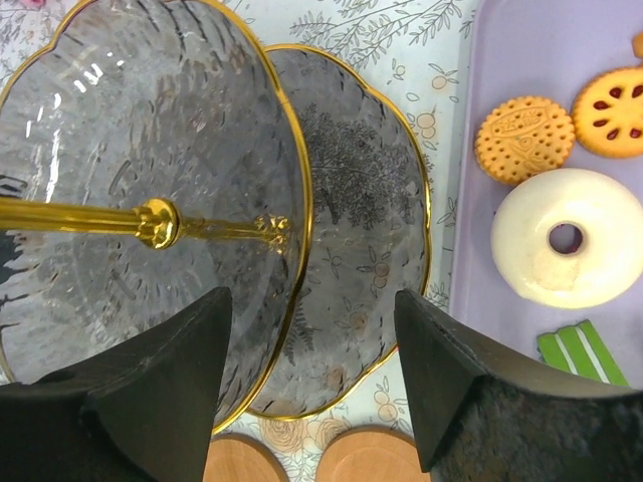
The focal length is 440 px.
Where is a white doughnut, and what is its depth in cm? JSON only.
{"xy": [569, 196], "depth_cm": 20.5}
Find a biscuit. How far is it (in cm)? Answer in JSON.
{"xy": [524, 138], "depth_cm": 23.1}
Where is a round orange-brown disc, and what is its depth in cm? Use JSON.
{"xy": [371, 456], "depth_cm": 27.3}
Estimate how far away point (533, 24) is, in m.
0.24
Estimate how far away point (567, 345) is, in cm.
22.3
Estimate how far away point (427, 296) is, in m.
0.27
